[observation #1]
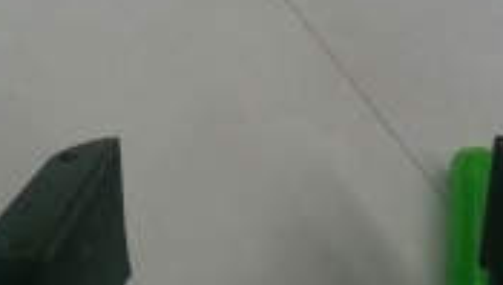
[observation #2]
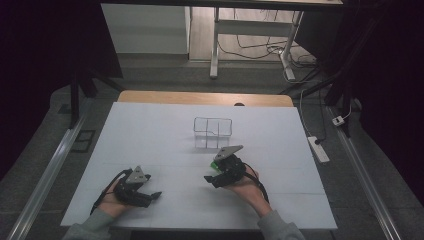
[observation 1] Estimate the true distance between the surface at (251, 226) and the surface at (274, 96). 3.4 cm
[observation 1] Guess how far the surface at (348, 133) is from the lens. 15.0 cm
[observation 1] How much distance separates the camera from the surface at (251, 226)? 14.1 cm
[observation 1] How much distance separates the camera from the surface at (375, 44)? 16.1 cm
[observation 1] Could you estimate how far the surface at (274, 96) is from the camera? 15.5 cm
